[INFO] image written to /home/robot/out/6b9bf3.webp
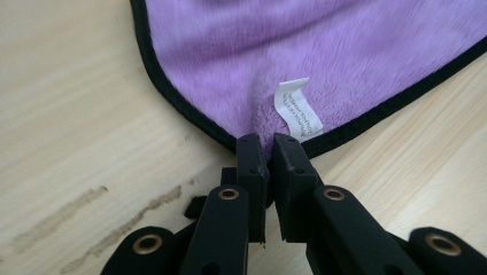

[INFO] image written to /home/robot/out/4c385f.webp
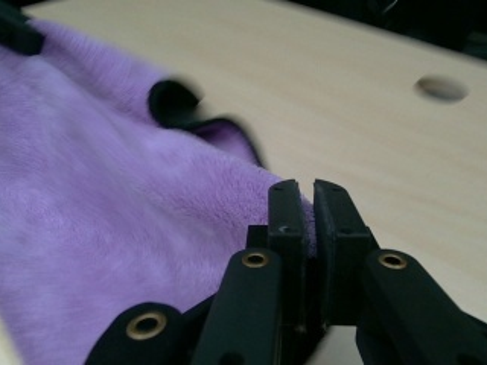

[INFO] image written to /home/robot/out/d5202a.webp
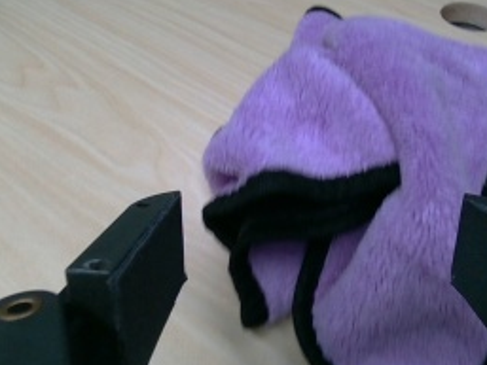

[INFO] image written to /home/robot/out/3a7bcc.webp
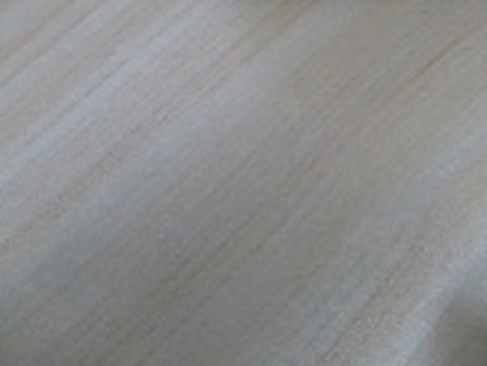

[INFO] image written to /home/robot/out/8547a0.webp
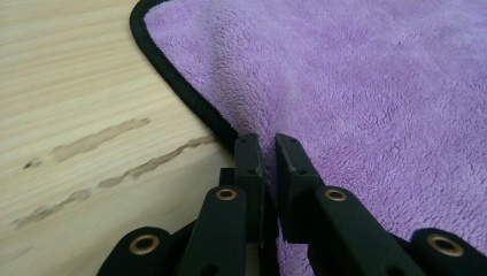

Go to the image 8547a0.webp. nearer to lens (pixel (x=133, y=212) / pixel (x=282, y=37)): pixel (x=133, y=212)
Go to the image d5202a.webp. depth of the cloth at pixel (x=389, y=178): 14 centimetres
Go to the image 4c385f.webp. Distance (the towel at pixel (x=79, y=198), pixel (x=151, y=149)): 6 centimetres
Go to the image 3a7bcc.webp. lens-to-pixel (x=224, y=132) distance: 11 centimetres
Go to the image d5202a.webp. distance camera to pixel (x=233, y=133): 17 centimetres
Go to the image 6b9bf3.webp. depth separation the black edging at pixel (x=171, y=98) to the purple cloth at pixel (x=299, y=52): 2 centimetres
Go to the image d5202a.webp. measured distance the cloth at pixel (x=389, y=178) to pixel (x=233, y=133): 6 centimetres
